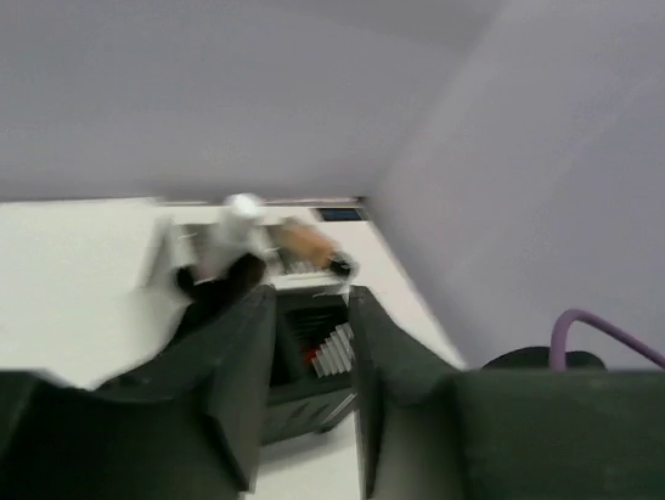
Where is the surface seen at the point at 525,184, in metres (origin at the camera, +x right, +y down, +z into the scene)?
(0.284, -0.097, 0.700)

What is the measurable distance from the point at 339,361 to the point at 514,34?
0.536 m

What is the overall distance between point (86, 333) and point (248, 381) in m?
0.470

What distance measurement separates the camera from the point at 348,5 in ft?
1.942

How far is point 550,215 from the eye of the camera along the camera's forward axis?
2.219ft

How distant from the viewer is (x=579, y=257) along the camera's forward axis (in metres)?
0.649

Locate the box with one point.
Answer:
(313, 371)

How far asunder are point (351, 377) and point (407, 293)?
1.175 ft

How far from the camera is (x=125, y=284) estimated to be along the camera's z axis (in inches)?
22.28

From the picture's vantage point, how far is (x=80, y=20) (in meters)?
0.463

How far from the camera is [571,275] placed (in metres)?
0.659

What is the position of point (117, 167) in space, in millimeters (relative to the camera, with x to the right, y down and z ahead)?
(-283, -109, 621)

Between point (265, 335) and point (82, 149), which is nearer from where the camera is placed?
point (265, 335)

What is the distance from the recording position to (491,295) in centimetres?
75.7

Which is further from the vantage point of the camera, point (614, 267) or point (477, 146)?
point (477, 146)

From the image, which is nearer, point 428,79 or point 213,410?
point 213,410

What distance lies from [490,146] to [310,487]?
544 millimetres

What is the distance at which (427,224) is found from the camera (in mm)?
845
